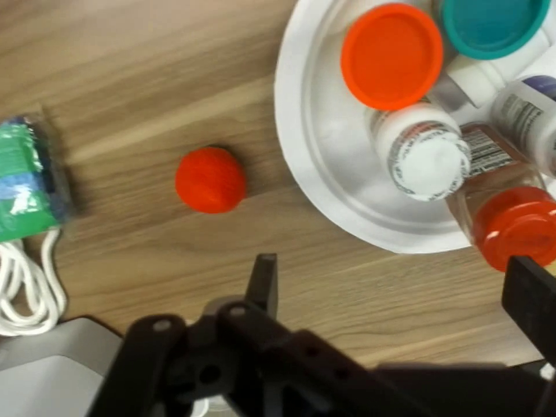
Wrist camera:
distance from the spot at pixel x=14, y=131 to the red cap at x=522, y=229 - 29.6 cm
distance between the spot at pixel x=530, y=144 and the spot at pixel x=99, y=294 - 33.9 cm
3D distance between the spot at pixel x=525, y=322 and the spot at pixel x=75, y=260 - 32.4 cm
the spot at pixel x=530, y=144 camera range - 22.5 cm
the spot at pixel x=390, y=119 to the spot at pixel x=411, y=336 straight line - 23.8 cm
extra camera distance the red cap at x=522, y=229 compared to the spot at pixel x=525, y=322 - 5.6 cm
farther from camera (the spot at pixel x=14, y=131 vs the spot at pixel x=99, y=294) - The spot at pixel x=99, y=294
